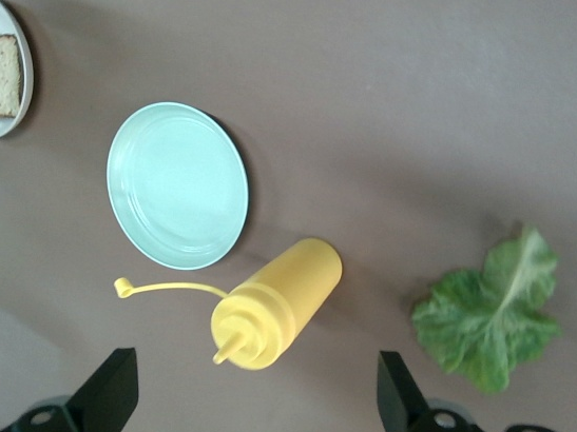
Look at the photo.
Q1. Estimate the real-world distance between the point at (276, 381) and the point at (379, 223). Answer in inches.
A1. 9.7

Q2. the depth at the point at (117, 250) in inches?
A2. 22.4

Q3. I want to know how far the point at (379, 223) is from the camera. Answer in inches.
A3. 16.6

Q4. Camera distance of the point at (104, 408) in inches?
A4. 4.8

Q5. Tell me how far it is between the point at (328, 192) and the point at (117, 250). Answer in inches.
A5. 12.6

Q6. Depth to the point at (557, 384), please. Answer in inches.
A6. 15.4

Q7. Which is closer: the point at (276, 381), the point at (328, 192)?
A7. point at (328, 192)

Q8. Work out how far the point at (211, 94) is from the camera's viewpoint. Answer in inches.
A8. 18.2

